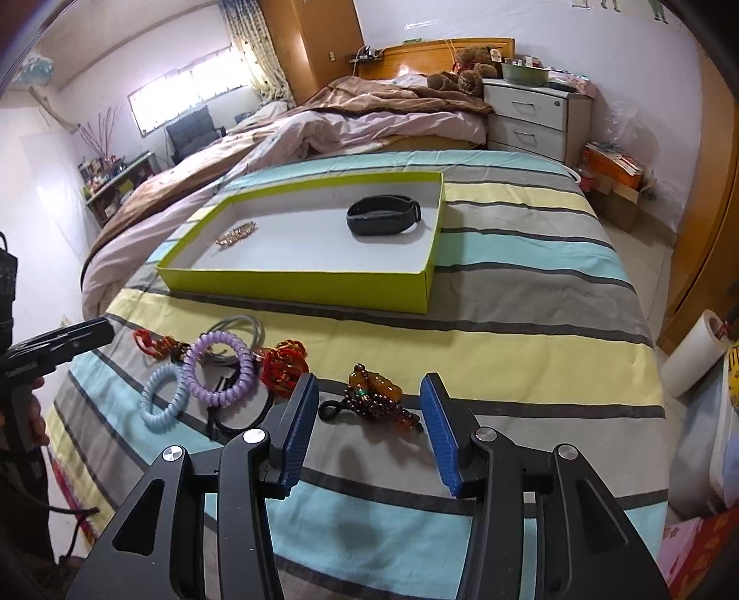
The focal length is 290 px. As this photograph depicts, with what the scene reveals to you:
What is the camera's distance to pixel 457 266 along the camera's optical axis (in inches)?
7.81

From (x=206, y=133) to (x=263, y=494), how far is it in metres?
2.943

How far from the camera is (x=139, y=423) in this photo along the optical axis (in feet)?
0.506

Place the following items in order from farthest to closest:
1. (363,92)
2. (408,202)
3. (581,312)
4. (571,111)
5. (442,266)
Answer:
(363,92) > (571,111) > (408,202) > (442,266) > (581,312)

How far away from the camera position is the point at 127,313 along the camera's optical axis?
0.833 ft

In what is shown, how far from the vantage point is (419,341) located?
0.540 ft

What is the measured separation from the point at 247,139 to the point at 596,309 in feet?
4.994

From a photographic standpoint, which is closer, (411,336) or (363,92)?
(411,336)

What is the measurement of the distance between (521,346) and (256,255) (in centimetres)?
24.0

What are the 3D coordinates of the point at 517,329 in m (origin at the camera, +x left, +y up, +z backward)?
(-0.090, -0.012, -0.153)

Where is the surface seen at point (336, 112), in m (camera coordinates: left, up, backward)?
(0.114, 0.717, -0.850)

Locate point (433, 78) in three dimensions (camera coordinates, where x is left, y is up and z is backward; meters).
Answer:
(-0.324, 1.138, -1.023)

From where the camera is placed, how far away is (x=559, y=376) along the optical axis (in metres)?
0.127

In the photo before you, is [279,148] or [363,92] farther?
[363,92]

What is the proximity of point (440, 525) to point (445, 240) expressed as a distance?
0.657 feet

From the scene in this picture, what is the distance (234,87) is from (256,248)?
3022 mm

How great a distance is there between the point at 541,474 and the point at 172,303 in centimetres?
31.4

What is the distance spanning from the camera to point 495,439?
72 millimetres

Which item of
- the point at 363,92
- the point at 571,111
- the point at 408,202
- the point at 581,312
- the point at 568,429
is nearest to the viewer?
the point at 568,429

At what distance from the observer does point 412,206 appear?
22.9 centimetres

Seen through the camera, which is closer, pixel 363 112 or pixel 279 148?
pixel 279 148

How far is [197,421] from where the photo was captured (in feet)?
0.498

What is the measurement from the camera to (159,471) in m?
0.053
